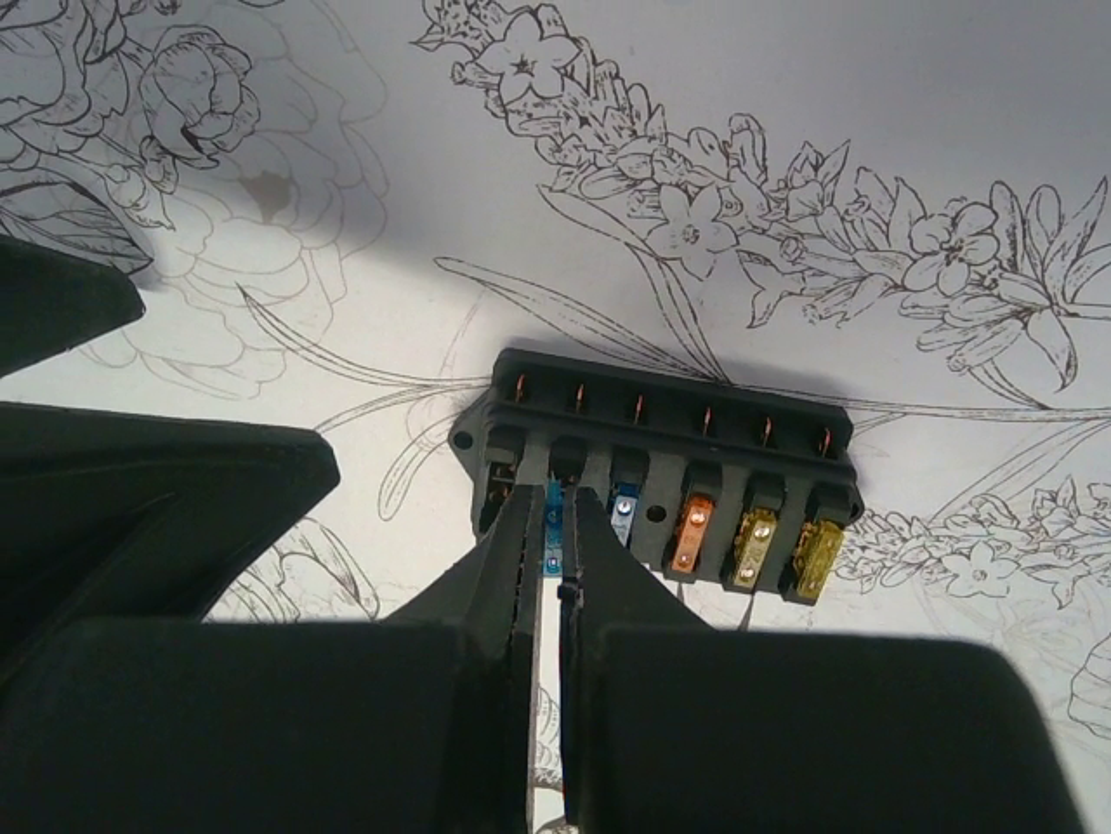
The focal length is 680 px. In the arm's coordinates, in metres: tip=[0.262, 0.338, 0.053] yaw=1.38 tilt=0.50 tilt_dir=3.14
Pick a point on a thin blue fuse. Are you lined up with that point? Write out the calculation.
Thin blue fuse: pixel (552, 504)
Where the gripper would land: (545, 469)
Offset right in the picture: about 0.006 m
Offset up in the picture: about 0.010 m (as if seen from straight overhead; perspective puts the point's pixel below the landing spot)
Picture right, in the arm's axes = (cos(yaw), sin(yaw)) = (cos(1.38), sin(1.38)) = (0.190, 0.982)
Picture up, in the arm's axes = (-sin(yaw), cos(yaw)) = (-0.982, 0.190)
Move = offset right * picture right + offset up * picture up = 0.006 * (0.190, 0.982) + 0.010 * (-0.982, 0.190) = (-0.009, 0.008) m
New position = tip + move = (0.262, 0.338) + (-0.009, 0.008) = (0.253, 0.346) m
Length of the move = sqrt((-0.009)^2 + 0.008^2) = 0.012 m
Lined up (within 0.02 m)? 0.012 < 0.02, so yes
